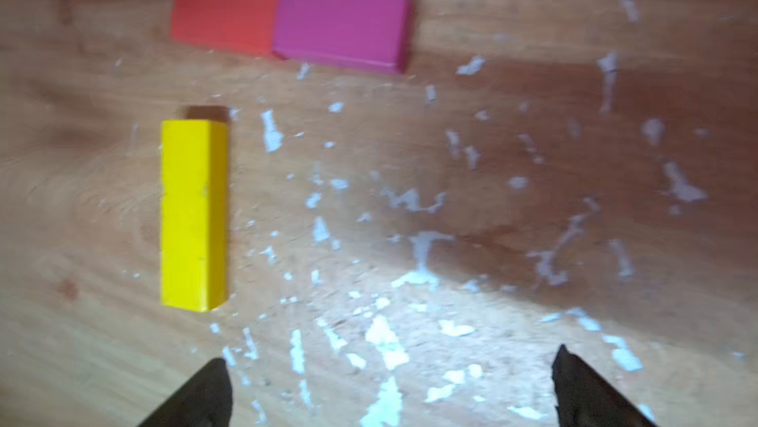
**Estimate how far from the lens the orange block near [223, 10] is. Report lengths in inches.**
About 6.6 inches.

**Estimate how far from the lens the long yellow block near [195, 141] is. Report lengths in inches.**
About 6.9 inches.

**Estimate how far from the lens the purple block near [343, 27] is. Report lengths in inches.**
About 5.9 inches.

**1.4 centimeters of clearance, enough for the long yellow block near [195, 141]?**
Nope.

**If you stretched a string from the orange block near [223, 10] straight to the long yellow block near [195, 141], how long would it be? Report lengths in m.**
I get 0.061 meters.

